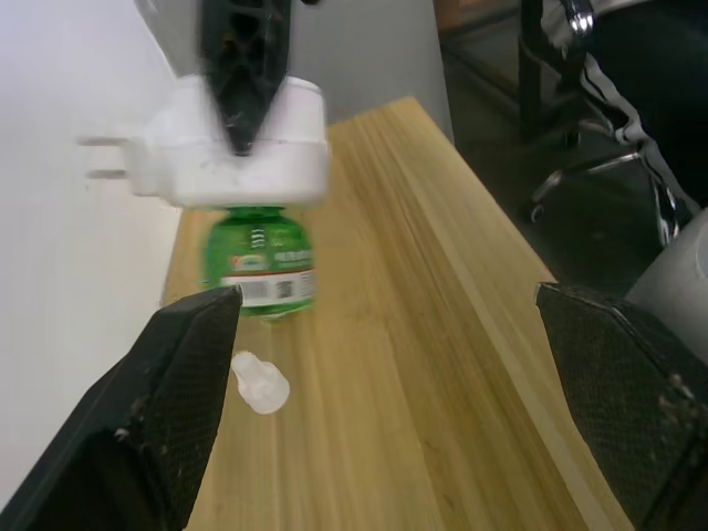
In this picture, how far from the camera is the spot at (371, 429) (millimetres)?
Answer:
The spot at (371, 429) sits about 247 mm away.
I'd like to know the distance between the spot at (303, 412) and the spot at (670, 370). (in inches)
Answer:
Estimated: 9.1 in.
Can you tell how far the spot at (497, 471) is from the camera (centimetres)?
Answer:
About 21.2 cm from the camera.
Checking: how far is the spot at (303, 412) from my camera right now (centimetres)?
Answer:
Depth: 26.8 cm.
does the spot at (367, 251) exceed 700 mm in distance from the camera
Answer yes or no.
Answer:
No.
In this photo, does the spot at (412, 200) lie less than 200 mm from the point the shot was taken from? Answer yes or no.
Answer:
No.
